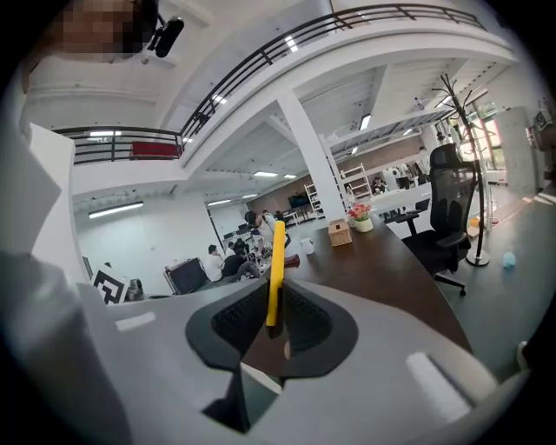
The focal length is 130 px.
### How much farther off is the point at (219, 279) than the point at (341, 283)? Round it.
It's 220cm deeper.

